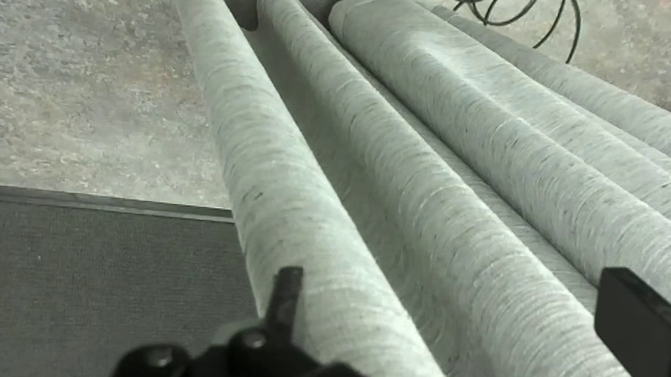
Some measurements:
nearer the camera? the spot at pixel (103, 68) or the spot at pixel (618, 273)
Answer:
The spot at pixel (618, 273).
I'm checking: the spot at pixel (52, 54) further than 2 ft from the camera?
Answer:
Yep.
depth from camera for the spot at pixel (115, 260)
(in feet)
Answer:
4.5 ft.
quick q: the spot at pixel (131, 257) under 3 ft from the cam?
Answer:
Nope.
How much distance lies between the spot at pixel (103, 68) and the spot at pixel (618, 273), point to point? (in feet)
Answer:
3.9 ft.
Compute the depth of the spot at pixel (140, 150) in camera coordinates. (in feet)
Answer:
4.2 ft.
Work out how far the spot at pixel (86, 120) is from the camera's viewpoint. (in feet)
Answer:
4.0 ft.
The spot at pixel (52, 54) from the spot at pixel (140, 150), distance? (in feet)
Answer:
0.9 ft.
